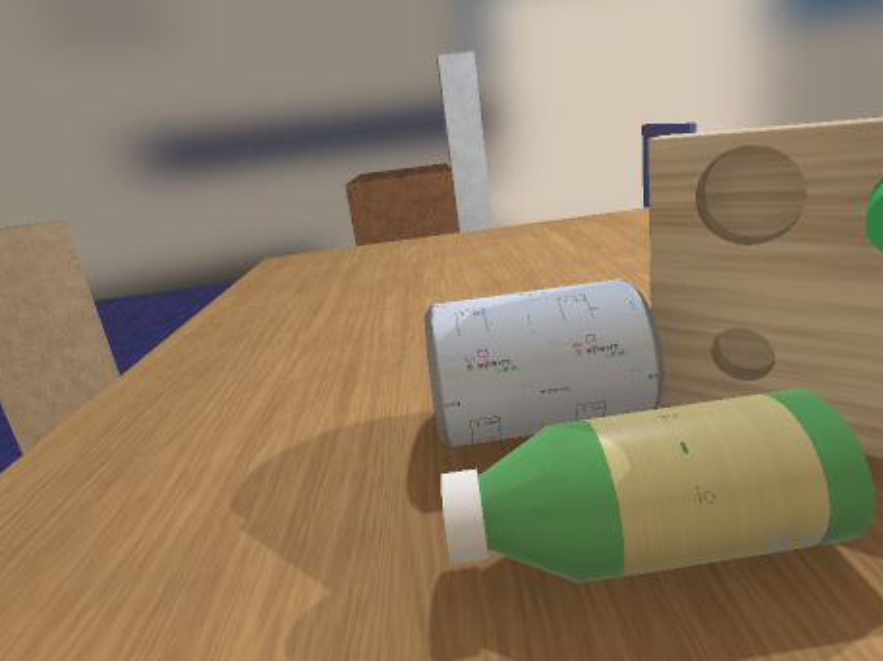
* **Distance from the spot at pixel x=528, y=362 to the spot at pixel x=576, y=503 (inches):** 3.3 in
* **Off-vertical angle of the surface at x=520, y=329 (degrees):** 51 deg
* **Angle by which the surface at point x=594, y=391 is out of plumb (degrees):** 3 deg
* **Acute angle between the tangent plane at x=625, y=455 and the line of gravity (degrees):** 64 deg
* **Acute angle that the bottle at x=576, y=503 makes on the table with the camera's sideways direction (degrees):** 2 deg
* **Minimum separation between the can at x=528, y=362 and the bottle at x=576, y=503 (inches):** 1.2 in
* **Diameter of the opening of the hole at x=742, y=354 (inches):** 1.1 in
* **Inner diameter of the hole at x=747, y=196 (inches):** 1.7 in
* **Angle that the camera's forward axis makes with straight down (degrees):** 69 deg
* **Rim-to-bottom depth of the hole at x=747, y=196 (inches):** 0.6 in
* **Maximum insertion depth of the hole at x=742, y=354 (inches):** 0.5 in
